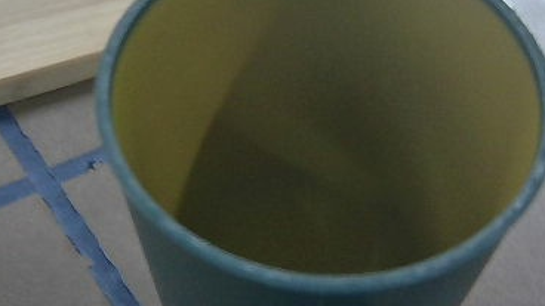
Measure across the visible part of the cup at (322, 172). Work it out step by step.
True span: about 7.2 cm
Endpoints: (114, 32), (476, 276)
Span in pixels = sqrt((476 - 114)^2 + (276 - 32)^2) = 437 px
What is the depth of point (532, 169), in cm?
10.7
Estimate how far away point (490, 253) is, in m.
0.10
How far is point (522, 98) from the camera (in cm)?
12.2
